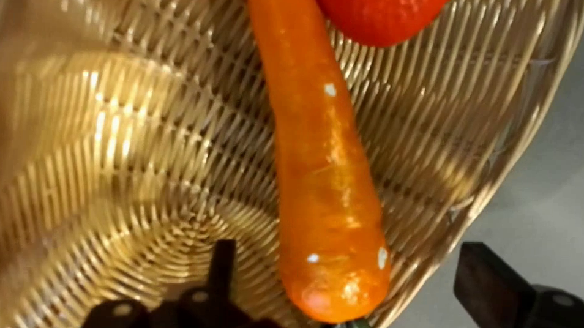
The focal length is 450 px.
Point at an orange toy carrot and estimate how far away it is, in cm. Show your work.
Location: (333, 266)
Edges: (274, 160), (363, 150)
Apparent span = √((363 − 274)² + (160 − 150)²) = 90 px
Actual span ≈ 2.9 cm
Distance from the camera = focal length × actual span / apparent span = 450 × 2.9 / 90 = 14.5 cm
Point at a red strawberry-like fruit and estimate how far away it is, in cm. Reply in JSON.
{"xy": [380, 18], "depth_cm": 12.9}
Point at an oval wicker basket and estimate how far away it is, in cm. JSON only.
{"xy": [103, 157], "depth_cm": 14.9}
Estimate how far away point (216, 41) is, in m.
0.148
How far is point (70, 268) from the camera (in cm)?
14.6
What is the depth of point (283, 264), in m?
0.156
